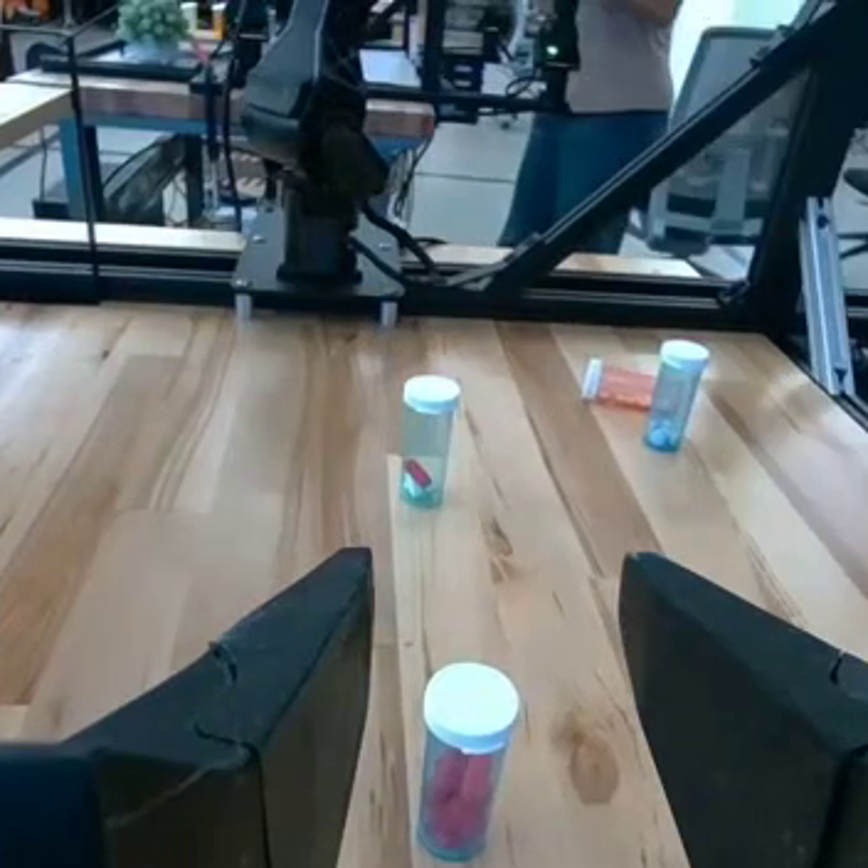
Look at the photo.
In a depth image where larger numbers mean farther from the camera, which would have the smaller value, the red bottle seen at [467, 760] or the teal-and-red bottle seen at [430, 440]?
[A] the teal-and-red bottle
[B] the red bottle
B
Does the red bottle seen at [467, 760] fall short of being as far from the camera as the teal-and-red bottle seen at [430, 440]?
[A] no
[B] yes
B
